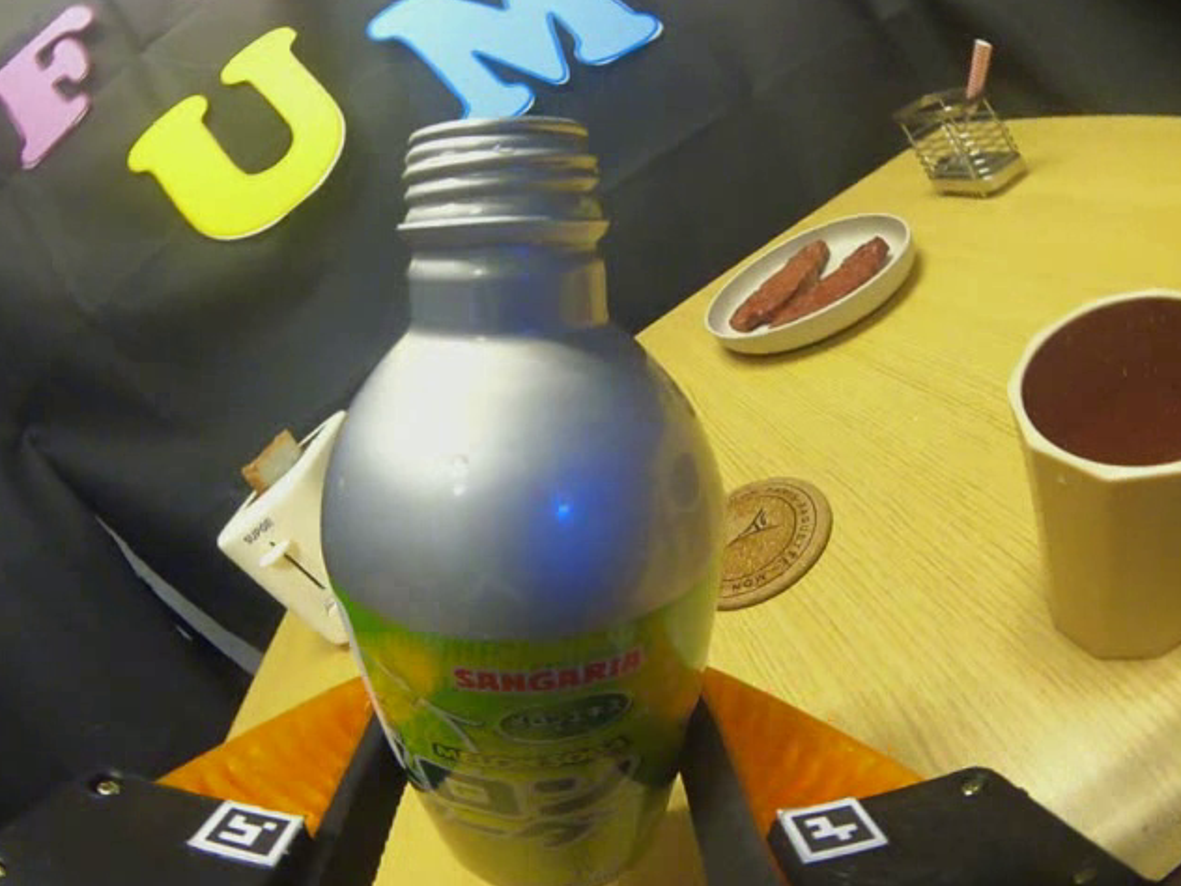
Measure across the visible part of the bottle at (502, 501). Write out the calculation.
True size ≈ 5.8 cm
Edge pixels: (323, 487), (720, 520)
Apparent size = √((720 - 323)² + (520 - 487)²) = 398 px
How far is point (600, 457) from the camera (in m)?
0.08
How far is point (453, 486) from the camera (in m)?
0.07
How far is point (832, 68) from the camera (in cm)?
67.4
